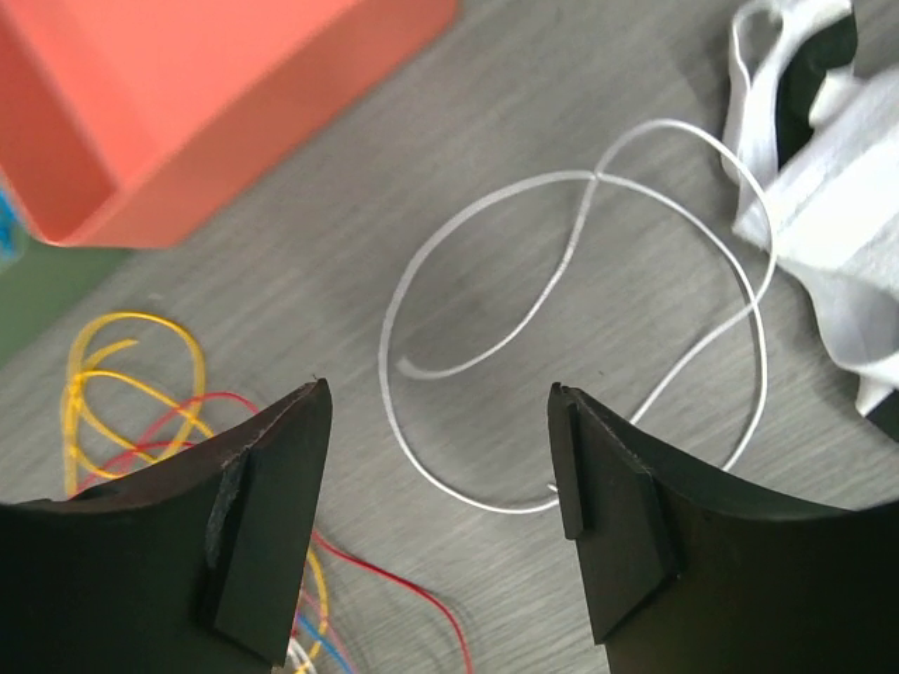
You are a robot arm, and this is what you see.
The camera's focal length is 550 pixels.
my fingertips and the orange tray at (148, 108): how far apart in cm? Round it. Reply in plain English.
=> Distance is 21cm.
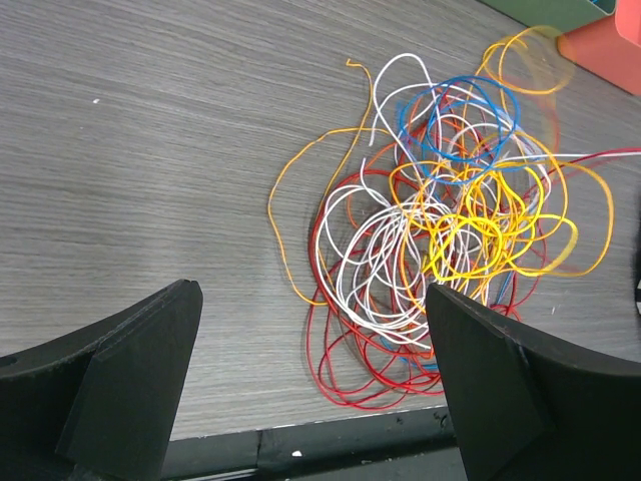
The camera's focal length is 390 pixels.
my fingertips and the green tray at (566, 15): how far apart in cm? Round it. Reply in plain English.
=> Distance is 41cm.
